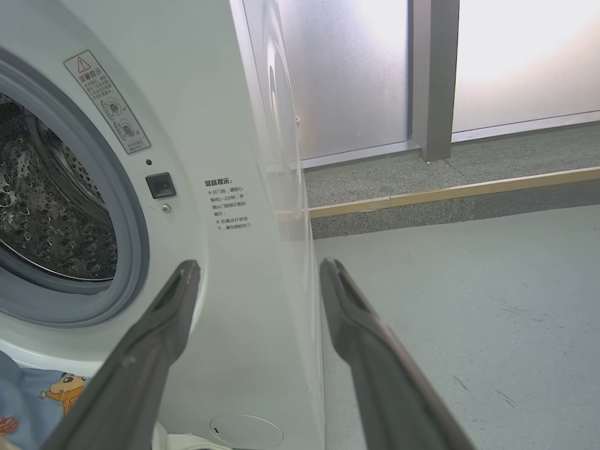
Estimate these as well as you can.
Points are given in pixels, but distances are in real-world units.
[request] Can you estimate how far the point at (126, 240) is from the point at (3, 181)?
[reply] ~436 mm
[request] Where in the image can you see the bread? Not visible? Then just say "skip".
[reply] skip
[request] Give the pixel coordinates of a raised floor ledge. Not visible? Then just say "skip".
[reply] (486, 188)
